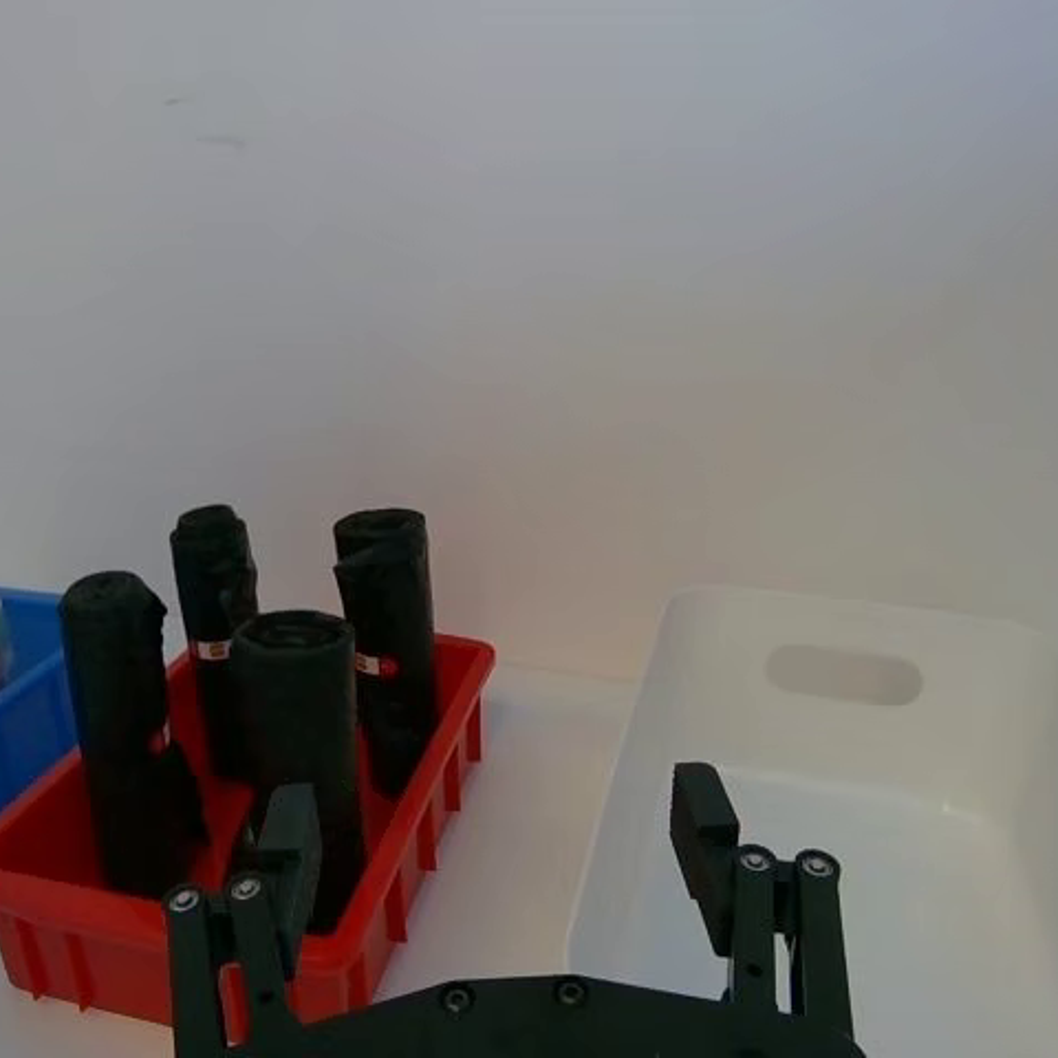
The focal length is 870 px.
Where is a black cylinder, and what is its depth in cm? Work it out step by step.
Pixel: (294, 655)
Opposite edges: (249, 774), (355, 768)
Apparent size = √((355 - 249)² + (774 - 768)²) = 106 px
Real size ≈ 4.2 cm
Distance = focal length · real size / apparent size = 870 · 4.2 / 106 = 34.5 cm
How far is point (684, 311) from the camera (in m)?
0.505
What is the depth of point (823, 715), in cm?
48.2
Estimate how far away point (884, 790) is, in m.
0.477
